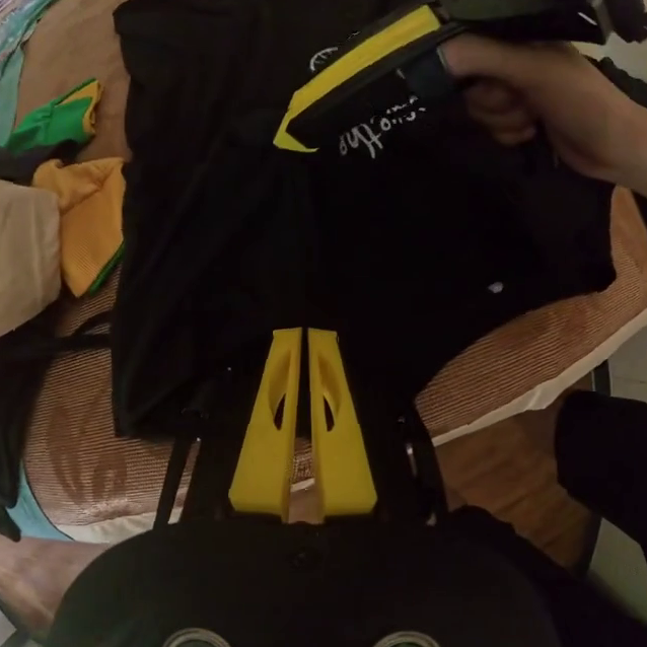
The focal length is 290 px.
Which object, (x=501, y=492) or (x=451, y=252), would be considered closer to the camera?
(x=451, y=252)

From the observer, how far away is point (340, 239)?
248 mm

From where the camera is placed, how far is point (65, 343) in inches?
8.88

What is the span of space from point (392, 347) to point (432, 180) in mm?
174

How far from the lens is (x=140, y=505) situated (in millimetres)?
219

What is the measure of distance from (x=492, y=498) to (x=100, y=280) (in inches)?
56.93

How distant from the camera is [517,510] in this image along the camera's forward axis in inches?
37.75

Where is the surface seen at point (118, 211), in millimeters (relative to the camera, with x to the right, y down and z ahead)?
(-220, -124, 248)

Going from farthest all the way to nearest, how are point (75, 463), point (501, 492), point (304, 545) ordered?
point (501, 492), point (75, 463), point (304, 545)

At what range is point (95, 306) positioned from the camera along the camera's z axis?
0.26 meters

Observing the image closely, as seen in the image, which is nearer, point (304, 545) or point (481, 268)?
point (304, 545)

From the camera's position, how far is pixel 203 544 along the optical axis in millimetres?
45

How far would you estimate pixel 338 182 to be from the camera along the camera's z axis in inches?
10.05

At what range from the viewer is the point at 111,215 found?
0.25 meters

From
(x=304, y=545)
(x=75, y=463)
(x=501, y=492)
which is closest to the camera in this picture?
(x=304, y=545)

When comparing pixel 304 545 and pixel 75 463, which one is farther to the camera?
pixel 75 463

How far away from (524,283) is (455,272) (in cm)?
8.0

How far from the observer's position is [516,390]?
0.786 feet

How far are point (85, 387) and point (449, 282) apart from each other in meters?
0.38

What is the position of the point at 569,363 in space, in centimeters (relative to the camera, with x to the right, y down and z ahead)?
(26.9, 4.0, 24.3)

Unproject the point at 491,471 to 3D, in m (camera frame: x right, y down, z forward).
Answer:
(0.718, 0.613, 0.995)

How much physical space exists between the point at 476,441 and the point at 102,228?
1.29m

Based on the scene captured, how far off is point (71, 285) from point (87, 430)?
6.15 inches
